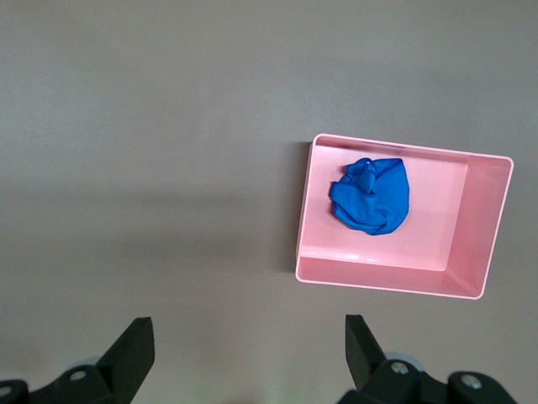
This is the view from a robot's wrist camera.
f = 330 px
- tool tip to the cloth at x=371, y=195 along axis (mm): 399
